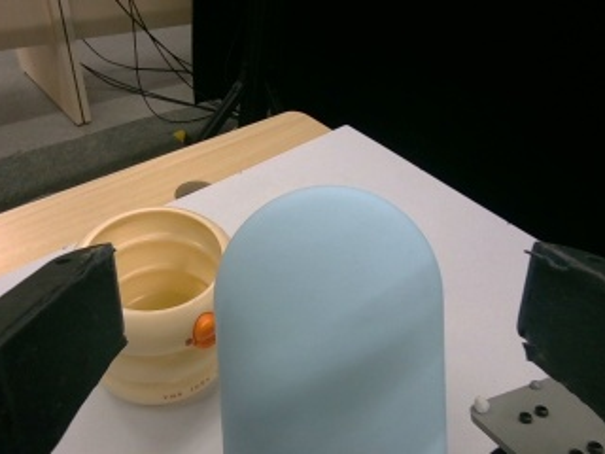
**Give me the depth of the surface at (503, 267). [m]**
0.436 m

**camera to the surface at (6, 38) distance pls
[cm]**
131.3 cm

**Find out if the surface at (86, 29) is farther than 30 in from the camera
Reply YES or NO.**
YES

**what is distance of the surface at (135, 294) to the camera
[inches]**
11.1 in

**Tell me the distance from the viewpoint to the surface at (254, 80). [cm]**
144.7 cm

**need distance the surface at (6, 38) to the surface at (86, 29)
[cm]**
26.2 cm

